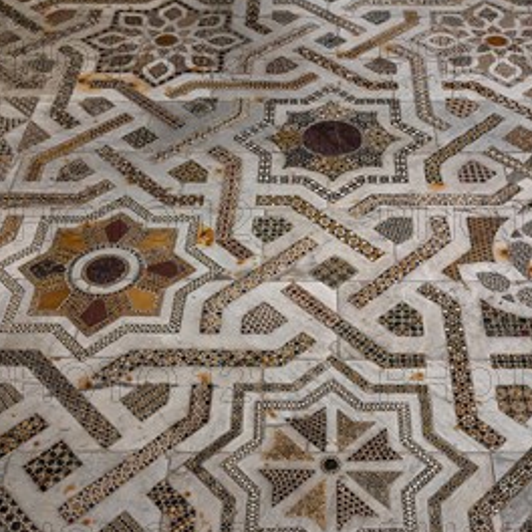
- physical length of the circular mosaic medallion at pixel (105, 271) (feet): 0.7
